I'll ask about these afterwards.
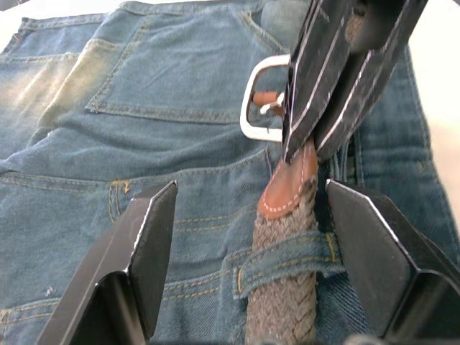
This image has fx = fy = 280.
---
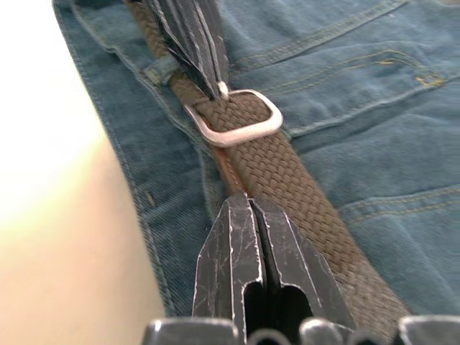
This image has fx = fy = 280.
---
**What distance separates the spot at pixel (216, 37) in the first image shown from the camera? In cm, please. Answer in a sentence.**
The depth is 27.9 centimeters.

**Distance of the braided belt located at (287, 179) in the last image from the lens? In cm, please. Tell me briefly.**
Close to 12.1 centimeters.

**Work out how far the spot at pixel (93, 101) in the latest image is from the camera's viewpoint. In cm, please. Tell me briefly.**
Depth: 17.0 centimeters.

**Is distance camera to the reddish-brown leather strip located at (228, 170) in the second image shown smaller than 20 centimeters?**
yes

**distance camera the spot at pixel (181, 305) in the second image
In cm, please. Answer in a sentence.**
Its depth is about 11.7 centimeters.

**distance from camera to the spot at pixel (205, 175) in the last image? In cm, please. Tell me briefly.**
Roughly 14.0 centimeters.

